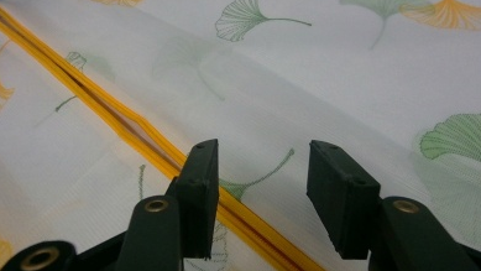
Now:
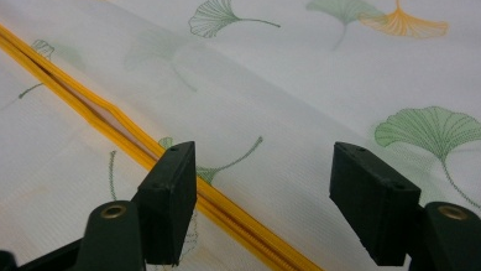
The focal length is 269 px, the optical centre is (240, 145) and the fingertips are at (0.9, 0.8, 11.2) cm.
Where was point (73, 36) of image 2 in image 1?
[103, 46]
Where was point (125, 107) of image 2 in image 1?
[153, 119]
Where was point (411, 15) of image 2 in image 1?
[464, 3]
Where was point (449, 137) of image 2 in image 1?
out of view
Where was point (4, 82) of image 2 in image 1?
[42, 95]
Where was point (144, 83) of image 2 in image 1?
[171, 93]
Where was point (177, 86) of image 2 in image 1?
[204, 95]
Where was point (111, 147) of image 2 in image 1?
[141, 161]
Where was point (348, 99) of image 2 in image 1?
[388, 105]
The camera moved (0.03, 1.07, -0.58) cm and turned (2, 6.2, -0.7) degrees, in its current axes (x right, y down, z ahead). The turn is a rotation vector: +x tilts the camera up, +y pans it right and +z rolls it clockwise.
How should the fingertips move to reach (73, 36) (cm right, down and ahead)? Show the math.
In image 1: (103, 46)
Lens distortion: small
Without the rotation = (103, 46) rotated by (-2, -6.2, 0.7) degrees = (67, 49)
Parallax in y = 49 − 36 = 13 px
Pixels from centre = 49 − 145 = -96 px
Depth = (focal length × move down − pixels from centre × move ahead) ÷ parallax = (269 × 1.07 − (-96) × (-0.58)) ÷ 13 = (287.83 − 55.68) ÷ 13 = 232.15 ÷ 13 = 17.9 cm
Right of the camera = (x − centre x) × depth ÷ focal length = (73 − 240) × 17.9 ÷ 269 = -11.1 cm
Down from the camera = (y − centre y) × depth ÷ focal length = (36 − 145) × 17.9 ÷ 269 = -7.3 cm
From the fingertips = (right, down, depth) − fingertips = (-11.1, -7.3, 17.9) − (0.9, 0.8, 11.2) = (-12.0, -8.1, 6.7) cm
If I closed now, would that point be between the fingertips? no
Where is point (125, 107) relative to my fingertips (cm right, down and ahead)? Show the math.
In image 1: (153, 119)
Lens distortion: small
Without the rotation = (153, 119) rotated by (-2, -6.2, 0.7) degrees = (120, 126)
Parallax in y = 126 − 107 = 19 px
Pixels from centre = 126 − 145 = -19 px
Depth = (focal length × move down − pixels from centre × move ahead) ÷ parallax = (269 × 1.07 − (-19) × (-0.58)) ÷ 19 = (287.83 − 11.02) ÷ 19 = 276.81 ÷ 19 = 14.6 cm
Right of the camera = (x − centre x) × depth ÷ focal length = (125 − 240) × 14.6 ÷ 269 = -6.2 cm
Down from the camera = (y − centre y) × depth ÷ focal length = (107 − 145) × 14.6 ÷ 269 = -2.1 cm
From the fingertips = (right, down, depth) − fingertips = (-6.2, -2.1, 14.6) − (0.9, 0.8, 11.2) = (-7.1, -2.9, 3.4) cm
If I closed now, would that point be between the fingertips? no
